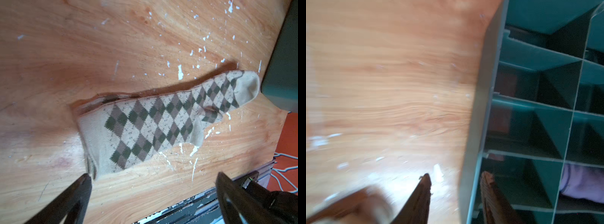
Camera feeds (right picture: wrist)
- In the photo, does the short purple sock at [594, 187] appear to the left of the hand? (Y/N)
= N
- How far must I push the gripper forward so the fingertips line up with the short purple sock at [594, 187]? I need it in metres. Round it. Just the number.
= 0.04
